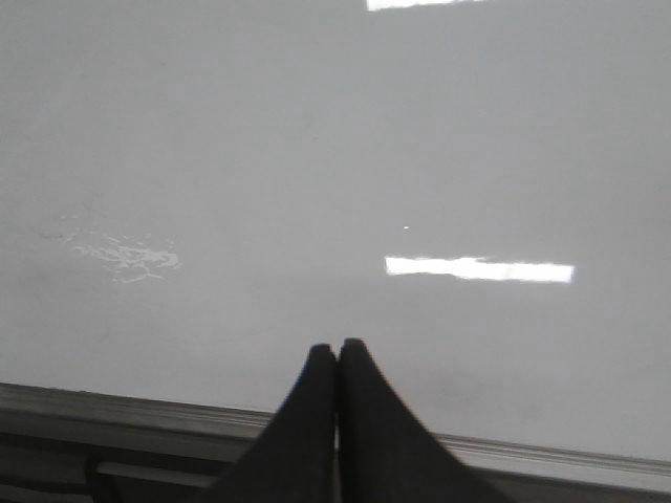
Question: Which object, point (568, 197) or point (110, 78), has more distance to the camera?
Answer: point (110, 78)

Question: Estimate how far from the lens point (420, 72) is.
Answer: 34 centimetres

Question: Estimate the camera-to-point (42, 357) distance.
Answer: 38 centimetres

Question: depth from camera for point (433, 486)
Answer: 6 centimetres

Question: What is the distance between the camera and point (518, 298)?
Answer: 32 centimetres

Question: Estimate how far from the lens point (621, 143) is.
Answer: 32 centimetres

